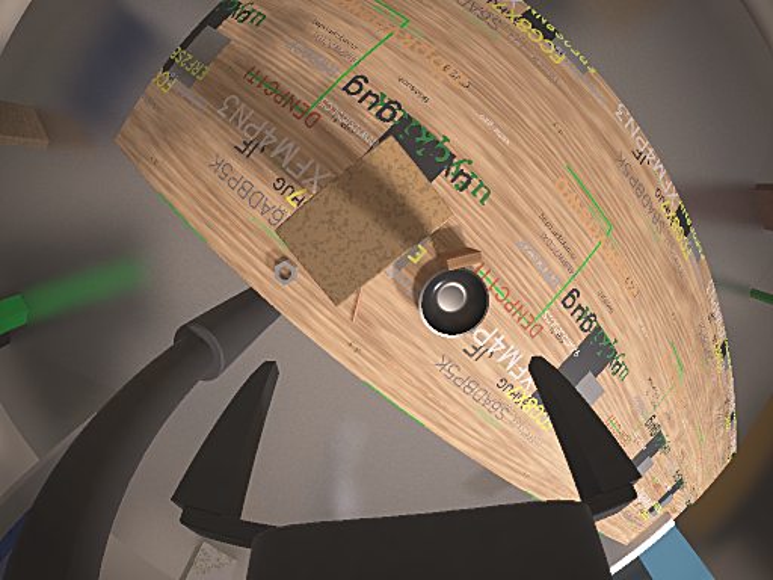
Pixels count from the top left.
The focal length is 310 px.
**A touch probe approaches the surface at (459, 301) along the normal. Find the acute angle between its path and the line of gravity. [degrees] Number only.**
2

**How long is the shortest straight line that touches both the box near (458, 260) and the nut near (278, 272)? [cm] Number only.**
16.8

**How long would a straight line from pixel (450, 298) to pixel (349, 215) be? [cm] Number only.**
26.3

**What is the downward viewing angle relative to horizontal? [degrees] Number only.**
77

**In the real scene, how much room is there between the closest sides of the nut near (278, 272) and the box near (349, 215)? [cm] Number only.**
7.5

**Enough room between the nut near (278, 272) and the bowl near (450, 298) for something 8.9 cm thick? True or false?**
True.

